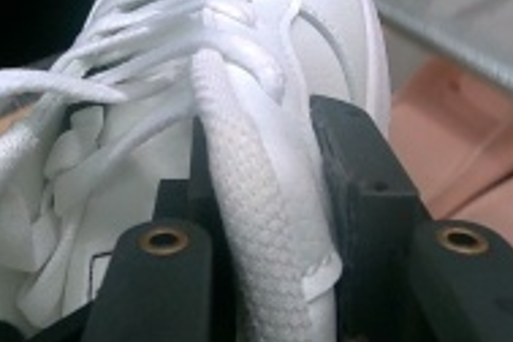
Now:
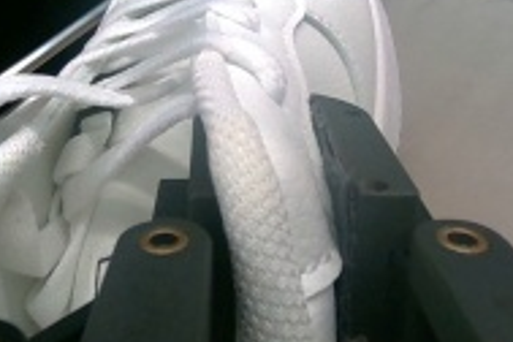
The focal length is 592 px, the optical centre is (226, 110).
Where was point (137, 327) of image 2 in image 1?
on the gripper
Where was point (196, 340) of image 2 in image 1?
on the gripper
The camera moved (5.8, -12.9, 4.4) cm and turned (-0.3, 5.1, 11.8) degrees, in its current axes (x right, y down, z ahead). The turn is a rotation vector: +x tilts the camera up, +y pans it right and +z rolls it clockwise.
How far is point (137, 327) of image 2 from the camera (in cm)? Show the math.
Match in image 1: it moves with the camera, so can't triangulate
Estimated depth ≈ 5.8 cm
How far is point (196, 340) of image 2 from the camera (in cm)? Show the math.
Match in image 1: it moves with the camera, so can't triangulate
Estimated depth ≈ 5.7 cm
